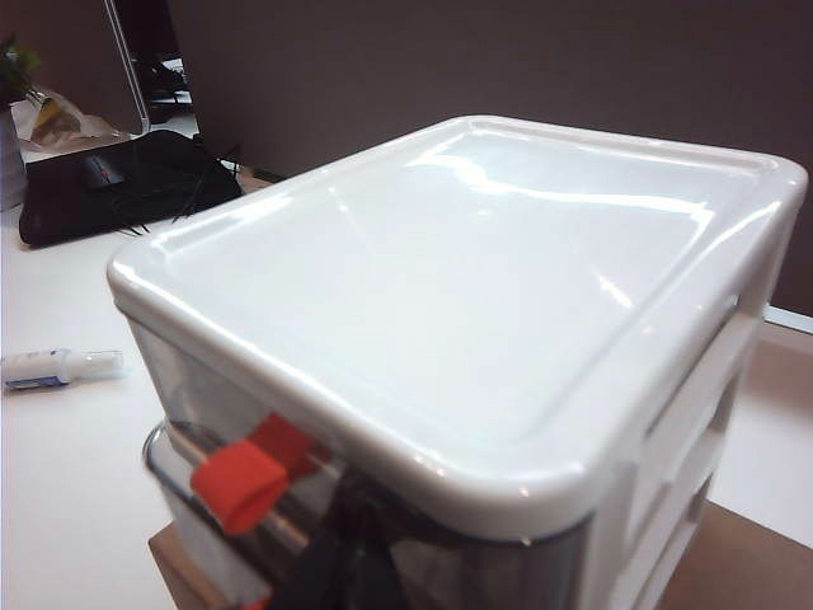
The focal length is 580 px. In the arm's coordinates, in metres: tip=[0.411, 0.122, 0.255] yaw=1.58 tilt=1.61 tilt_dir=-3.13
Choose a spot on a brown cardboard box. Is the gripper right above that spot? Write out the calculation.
Brown cardboard box: pixel (738, 566)
Spot straight below the gripper: (359, 528)
Error right in the image: about 0.135 m
Error up in the image: about 0.090 m (measured parallel to the ground, though from here the point appears below the landing spot)
Image right, in the arm's axes = (cos(yaw), sin(yaw)) = (cos(1.58), sin(1.58)) = (-0.009, 1.000)
Image up, in the arm's axes = (-sin(yaw), cos(yaw)) = (-1.000, -0.009)
Move = error right * image right + error up * image up = 0.135 * (-0.009, 1.000) + 0.090 * (-1.000, -0.009) = (-0.091, 0.134) m
Target = tip + move = (0.411, 0.122) + (-0.091, 0.134) = (0.320, 0.256) m
Distance to move = sqrt((-0.091)^2 + 0.134^2) = 0.162 m
Lined up (within 0.02 m)? 0.162 >= 0.02, so no
